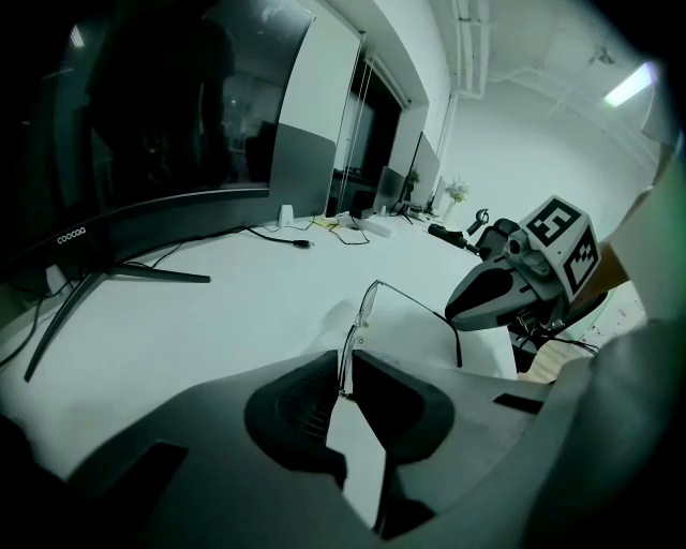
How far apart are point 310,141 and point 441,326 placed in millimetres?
516

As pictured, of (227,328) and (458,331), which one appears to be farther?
(458,331)

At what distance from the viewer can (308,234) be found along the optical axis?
420mm

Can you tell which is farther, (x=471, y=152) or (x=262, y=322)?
(x=471, y=152)

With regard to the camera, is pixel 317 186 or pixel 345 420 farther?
pixel 317 186

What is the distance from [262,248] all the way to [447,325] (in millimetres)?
376

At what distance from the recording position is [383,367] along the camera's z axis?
0.080 metres

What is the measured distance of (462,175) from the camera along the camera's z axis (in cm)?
200.1

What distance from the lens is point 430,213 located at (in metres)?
1.867

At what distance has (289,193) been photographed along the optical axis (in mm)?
403

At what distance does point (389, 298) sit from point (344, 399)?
171 mm

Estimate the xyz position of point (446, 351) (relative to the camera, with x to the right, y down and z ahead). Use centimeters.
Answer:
(14.0, 10.6, 19.0)

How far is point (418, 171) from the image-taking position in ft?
2.522

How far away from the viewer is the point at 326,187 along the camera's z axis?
0.496 metres

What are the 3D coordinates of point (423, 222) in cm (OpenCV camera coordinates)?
(58.1, -38.6, 109.3)

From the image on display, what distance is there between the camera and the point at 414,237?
2.111ft

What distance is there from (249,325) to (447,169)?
10.369 ft
